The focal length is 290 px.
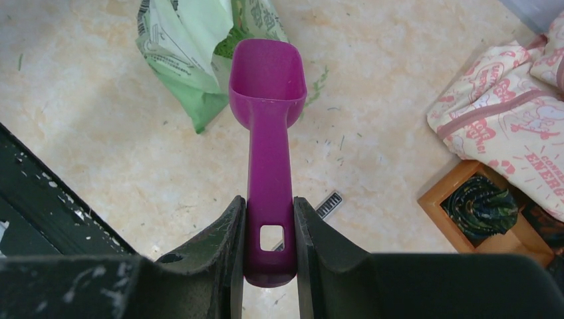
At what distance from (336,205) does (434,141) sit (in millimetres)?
193

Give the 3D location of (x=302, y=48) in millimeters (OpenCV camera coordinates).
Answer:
(33, -181, 459)

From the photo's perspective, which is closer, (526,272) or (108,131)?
(526,272)

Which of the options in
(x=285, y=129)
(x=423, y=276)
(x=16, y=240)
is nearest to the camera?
(x=423, y=276)

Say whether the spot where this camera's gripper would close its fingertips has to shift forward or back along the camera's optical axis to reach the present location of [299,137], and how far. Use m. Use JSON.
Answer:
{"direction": "forward", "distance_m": 0.299}

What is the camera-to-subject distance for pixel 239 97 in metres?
0.193

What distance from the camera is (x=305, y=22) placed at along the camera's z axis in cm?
46.3

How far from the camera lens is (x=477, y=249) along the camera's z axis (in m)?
0.406

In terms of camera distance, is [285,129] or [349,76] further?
[349,76]

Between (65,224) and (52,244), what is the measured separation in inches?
1.25

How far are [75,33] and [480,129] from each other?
604 millimetres

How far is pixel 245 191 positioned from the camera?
43.7 centimetres

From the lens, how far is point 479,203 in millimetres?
390

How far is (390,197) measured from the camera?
1.478 feet

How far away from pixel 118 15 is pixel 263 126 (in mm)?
424

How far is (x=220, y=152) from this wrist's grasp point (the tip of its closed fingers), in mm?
305

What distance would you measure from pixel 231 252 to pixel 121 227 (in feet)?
1.343

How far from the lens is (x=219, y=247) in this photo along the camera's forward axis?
8.2cm

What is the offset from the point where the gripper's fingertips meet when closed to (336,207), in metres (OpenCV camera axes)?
(0.086, 0.050, 0.288)

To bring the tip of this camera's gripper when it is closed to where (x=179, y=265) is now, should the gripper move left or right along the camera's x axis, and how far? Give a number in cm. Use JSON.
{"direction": "left", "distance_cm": 2.0}

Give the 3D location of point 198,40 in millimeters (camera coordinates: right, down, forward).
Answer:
(-75, -108, 256)

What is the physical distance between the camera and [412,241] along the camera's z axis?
447 mm

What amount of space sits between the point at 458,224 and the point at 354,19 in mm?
353

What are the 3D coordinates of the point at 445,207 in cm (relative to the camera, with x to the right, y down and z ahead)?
(23.4, 6.6, 40.8)

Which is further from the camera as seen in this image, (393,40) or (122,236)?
(393,40)

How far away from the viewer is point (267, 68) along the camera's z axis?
0.220 metres

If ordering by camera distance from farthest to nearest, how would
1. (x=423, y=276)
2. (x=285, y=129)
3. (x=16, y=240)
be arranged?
(x=16, y=240) → (x=285, y=129) → (x=423, y=276)
